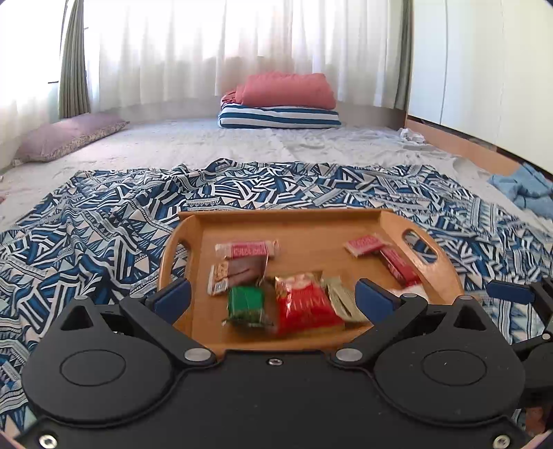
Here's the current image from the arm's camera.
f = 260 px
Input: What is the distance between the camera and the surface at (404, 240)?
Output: 14.7 inches
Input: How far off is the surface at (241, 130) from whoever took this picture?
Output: 46.8 inches
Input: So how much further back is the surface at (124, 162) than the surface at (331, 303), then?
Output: 19.7 inches
